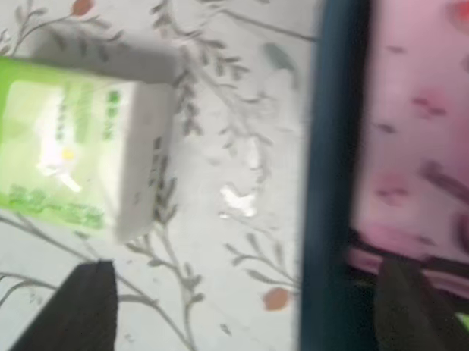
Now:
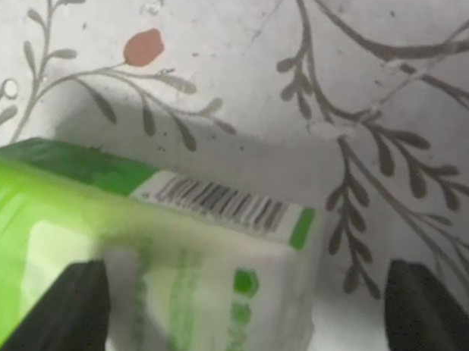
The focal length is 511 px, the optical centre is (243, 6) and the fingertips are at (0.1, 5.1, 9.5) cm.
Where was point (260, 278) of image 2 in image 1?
[122, 93]
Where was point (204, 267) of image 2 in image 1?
[94, 93]
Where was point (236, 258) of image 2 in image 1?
[110, 86]
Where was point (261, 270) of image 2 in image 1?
[122, 89]
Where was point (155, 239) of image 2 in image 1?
[72, 83]
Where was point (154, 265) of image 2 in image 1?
[70, 95]
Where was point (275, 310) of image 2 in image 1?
[130, 107]
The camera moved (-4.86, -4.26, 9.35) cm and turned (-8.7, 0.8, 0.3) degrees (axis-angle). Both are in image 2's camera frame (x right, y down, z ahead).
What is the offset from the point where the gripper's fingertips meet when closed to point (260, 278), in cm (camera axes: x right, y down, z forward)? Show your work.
In image 1: (122, 93)
Lens distortion: small
With the camera's turn undone = (122, 93) rotated by (8.7, -0.8, -0.3) degrees = (116, 15)
Shift in y = 15 - 278 = -263 px
Pixels from centre = 15 - 6 = 9 px
Depth = (focal length · move down - pixels from centre · move ahead) / shift = (511 · (-4.26) - 9 · 9.35) / (-263) = (-2176.86 - 84.15) / (-263) = -2261.01 / (-263) = 8.6 cm
Right of the camera ≈ 0.3 cm
Down from the camera ≈ 4.3 cm
From the fingertips = (right, down, depth) - fingertips = (0.3, 4.3, 8.6) - (0.1, 5.1, 9.5) = (0.2, -0.8, -0.9) cm
Between the fingers? maybe
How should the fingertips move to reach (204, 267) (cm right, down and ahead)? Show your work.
In image 1: (94, 93)
Lens distortion: small
With the camera's turn undone = (94, 93) rotated by (8.7, -0.8, -0.3) degrees = (89, 16)
Shift in y = 16 - 267 = -251 px
Pixels from centre = 16 - 6 = 10 px
Depth = (focal length · move down - pixels from centre · move ahead) / shift = (511 · (-4.26) - 10 · 9.35) / (-251) = (-2176.86 - 93.5) / (-251) = -2270.36 / (-251) = 9.0 cm
Right of the camera ≈ -0.7 cm
Down from the camera ≈ 4.3 cm
From the fingertips = (right, down, depth) - fingertips = (-0.7, 4.3, 9.0) - (0.1, 5.1, 9.5) = (-0.8, -0.8, -0.5) cm
Between the fingers? yes
